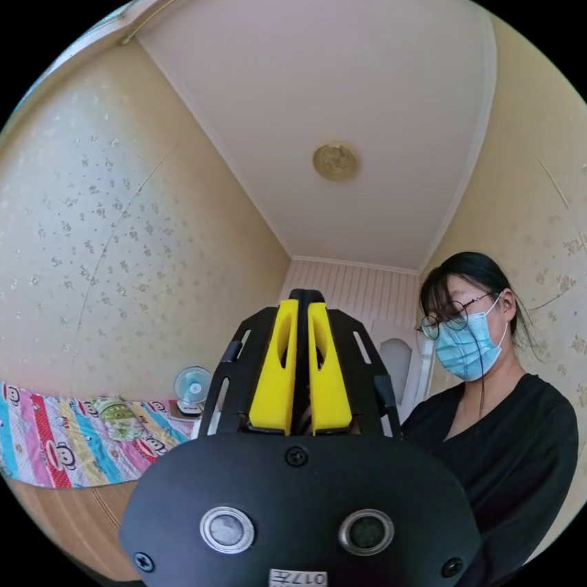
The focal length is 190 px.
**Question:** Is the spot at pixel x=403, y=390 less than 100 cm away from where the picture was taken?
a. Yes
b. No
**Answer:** b. No

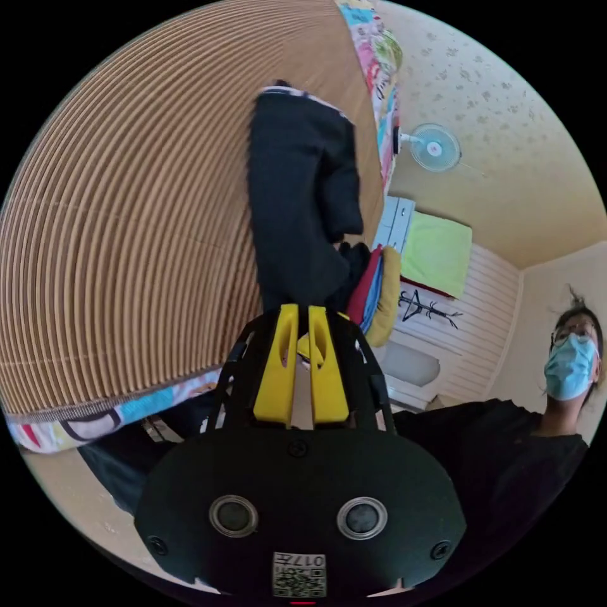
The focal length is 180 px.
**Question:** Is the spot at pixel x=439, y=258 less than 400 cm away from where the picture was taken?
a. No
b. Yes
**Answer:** b. Yes

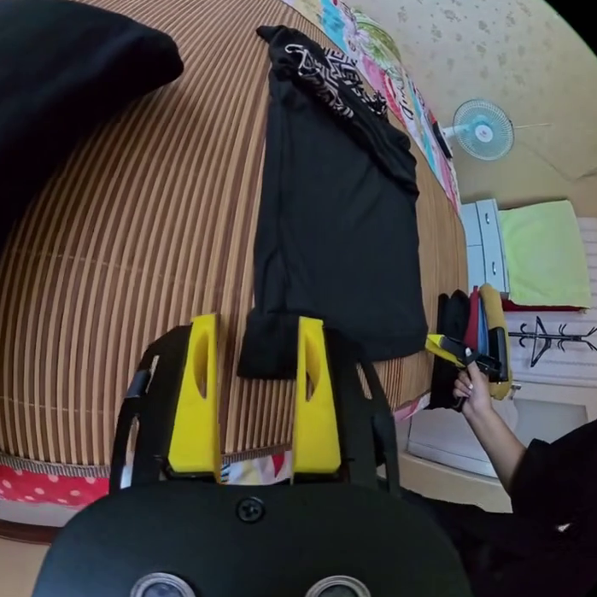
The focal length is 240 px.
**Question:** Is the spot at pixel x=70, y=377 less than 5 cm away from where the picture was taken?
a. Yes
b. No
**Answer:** b. No

